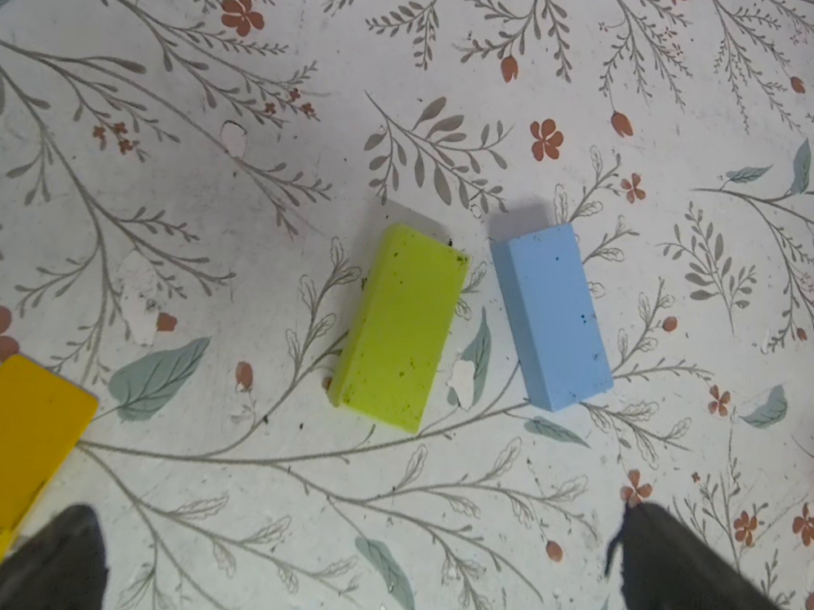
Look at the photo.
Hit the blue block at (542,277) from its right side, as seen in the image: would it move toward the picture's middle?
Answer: Yes.
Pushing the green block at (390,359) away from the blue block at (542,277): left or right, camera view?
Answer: Left.
